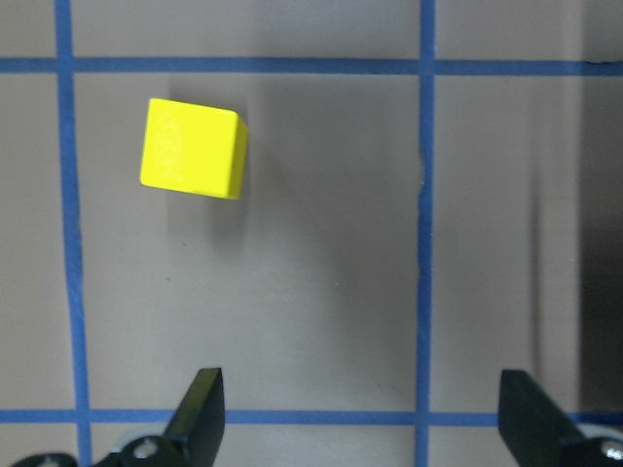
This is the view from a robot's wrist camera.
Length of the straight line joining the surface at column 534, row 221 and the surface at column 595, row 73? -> I get 10.6 cm.
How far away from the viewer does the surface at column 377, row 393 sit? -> It's about 32.3 cm away.
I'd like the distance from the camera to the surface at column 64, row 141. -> The surface at column 64, row 141 sits about 30.3 cm away.
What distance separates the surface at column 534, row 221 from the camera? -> The camera is 31.2 cm from the surface at column 534, row 221.
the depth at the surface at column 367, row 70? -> Maybe 30.2 cm.
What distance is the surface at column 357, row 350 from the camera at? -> I'd estimate 32.0 cm.
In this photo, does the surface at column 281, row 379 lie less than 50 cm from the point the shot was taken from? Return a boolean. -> True
